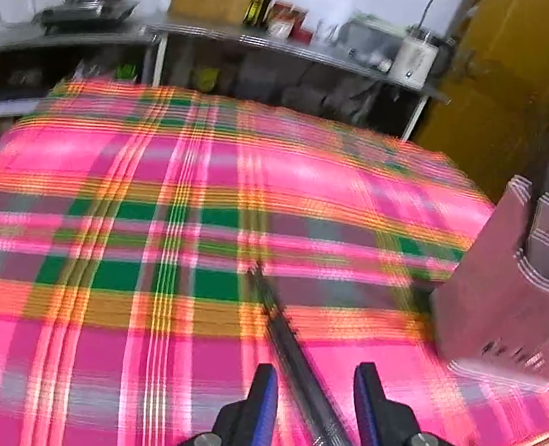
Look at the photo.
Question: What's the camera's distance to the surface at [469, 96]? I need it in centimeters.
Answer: 137.6cm

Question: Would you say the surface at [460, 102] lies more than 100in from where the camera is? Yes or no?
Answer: No

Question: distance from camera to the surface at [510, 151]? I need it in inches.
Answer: 63.6in

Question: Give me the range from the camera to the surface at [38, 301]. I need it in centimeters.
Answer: 20.7cm

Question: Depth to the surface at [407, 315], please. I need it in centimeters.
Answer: 28.4cm

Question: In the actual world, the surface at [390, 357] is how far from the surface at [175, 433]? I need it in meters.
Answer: 0.164m

